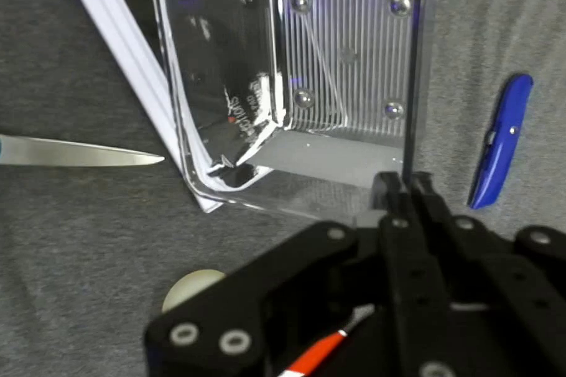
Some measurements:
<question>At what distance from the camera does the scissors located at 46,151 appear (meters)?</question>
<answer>Estimated at 0.267 meters.</answer>
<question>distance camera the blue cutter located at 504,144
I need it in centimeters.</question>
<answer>The depth is 44.5 centimeters.</answer>
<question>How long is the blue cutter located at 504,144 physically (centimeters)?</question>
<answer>Somewhere around 14.1 centimeters.</answer>
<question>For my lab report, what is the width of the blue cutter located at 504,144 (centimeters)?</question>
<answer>Approximately 3.4 centimeters.</answer>
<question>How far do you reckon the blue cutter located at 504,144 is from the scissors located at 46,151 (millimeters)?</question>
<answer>My estimate is 382 millimeters.</answer>
